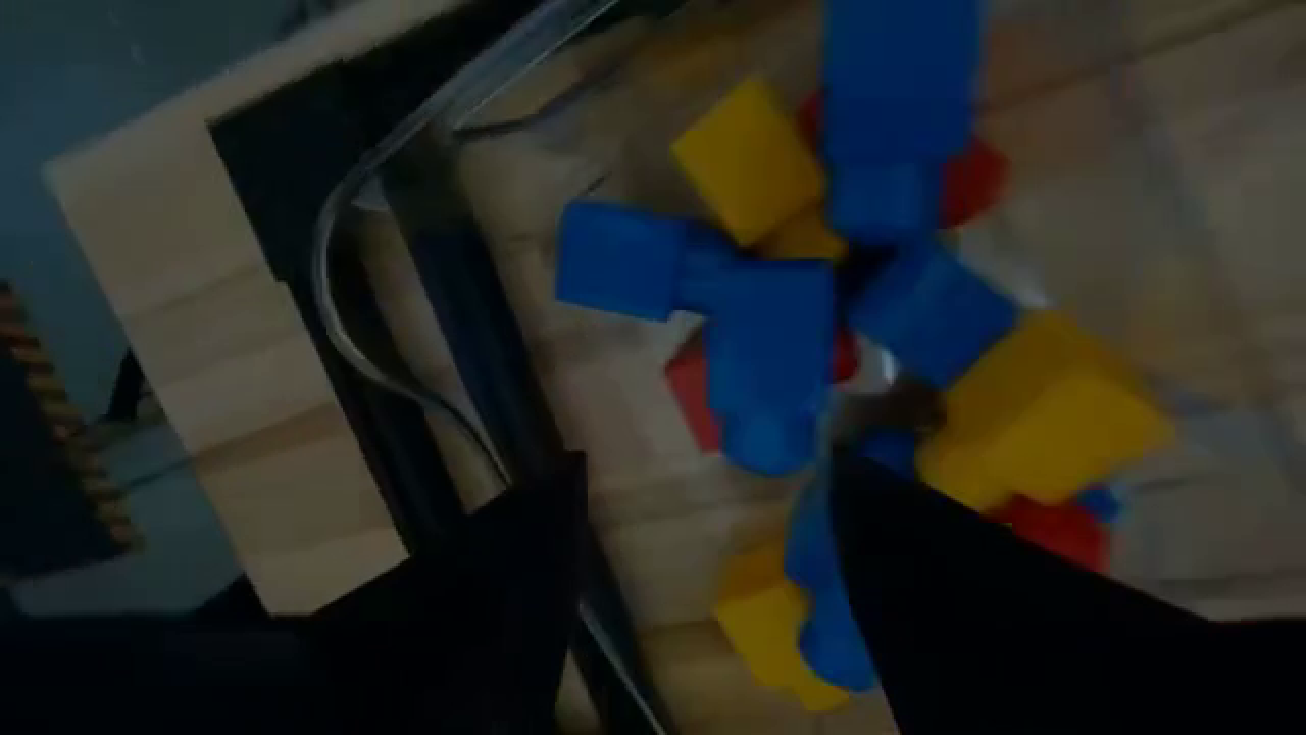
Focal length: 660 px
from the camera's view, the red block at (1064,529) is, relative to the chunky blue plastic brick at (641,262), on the right.
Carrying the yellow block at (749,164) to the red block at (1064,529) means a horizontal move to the right in the frame.
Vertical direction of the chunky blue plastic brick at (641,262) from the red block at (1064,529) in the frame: up
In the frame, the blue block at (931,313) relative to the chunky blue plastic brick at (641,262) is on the right.
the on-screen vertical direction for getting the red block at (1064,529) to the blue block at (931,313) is up
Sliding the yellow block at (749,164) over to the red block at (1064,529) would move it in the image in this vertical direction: down.
